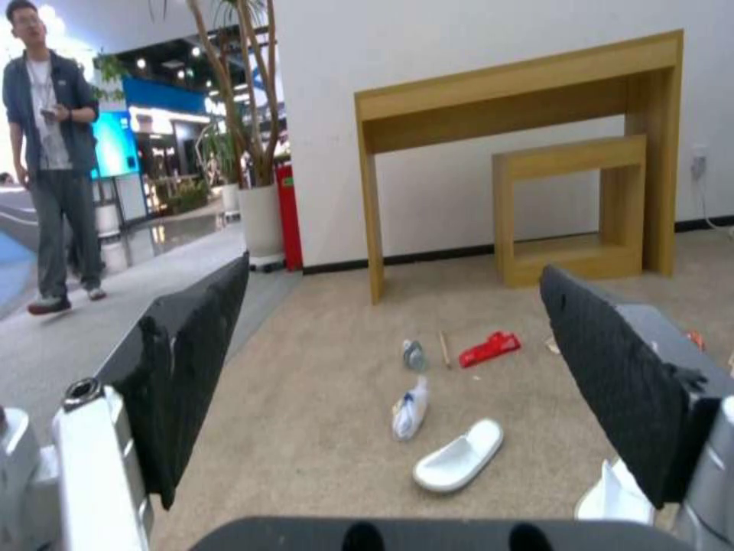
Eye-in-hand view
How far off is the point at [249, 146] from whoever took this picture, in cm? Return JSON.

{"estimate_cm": 257.9}

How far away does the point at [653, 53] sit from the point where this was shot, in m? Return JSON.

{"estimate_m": 1.423}

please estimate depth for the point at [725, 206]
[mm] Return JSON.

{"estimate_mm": 2032}

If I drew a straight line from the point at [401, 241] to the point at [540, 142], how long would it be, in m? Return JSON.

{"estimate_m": 0.897}

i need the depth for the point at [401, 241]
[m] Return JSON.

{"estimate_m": 2.304}

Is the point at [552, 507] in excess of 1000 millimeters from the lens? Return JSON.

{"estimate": false}

